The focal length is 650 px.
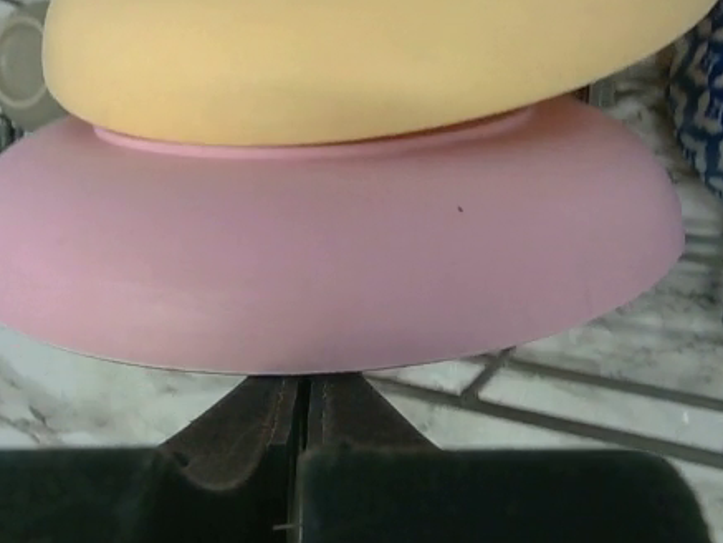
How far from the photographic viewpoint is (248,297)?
0.352 feet

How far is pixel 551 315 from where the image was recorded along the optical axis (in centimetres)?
11.5

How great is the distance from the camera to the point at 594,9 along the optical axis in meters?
0.12

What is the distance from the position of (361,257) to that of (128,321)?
0.133 feet

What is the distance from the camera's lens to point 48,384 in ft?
1.23

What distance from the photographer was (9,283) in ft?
0.38

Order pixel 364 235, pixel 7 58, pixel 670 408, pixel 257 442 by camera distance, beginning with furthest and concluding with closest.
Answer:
pixel 7 58 → pixel 670 408 → pixel 364 235 → pixel 257 442

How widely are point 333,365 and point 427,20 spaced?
6.4 centimetres

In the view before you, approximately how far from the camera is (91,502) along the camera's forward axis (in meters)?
0.03

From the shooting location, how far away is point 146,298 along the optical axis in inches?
4.25

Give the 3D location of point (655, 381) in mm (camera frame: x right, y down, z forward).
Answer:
(115, 43, 256)

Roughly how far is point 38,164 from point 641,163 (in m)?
0.12

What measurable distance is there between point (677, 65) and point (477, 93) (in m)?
0.14

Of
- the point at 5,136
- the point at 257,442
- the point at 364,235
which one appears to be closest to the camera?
the point at 257,442

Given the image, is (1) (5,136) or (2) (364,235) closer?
(2) (364,235)

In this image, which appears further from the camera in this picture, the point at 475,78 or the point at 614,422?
the point at 614,422

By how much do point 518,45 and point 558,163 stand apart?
2.4 centimetres

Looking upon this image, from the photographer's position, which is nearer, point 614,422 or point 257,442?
point 257,442

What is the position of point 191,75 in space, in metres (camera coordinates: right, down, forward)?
(-0.033, -0.038, 0.123)

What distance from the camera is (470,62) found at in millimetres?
117

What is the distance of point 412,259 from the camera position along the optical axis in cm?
11.1

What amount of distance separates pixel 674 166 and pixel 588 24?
0.15m

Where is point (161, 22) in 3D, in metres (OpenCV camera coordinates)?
(-0.040, -0.050, 0.127)
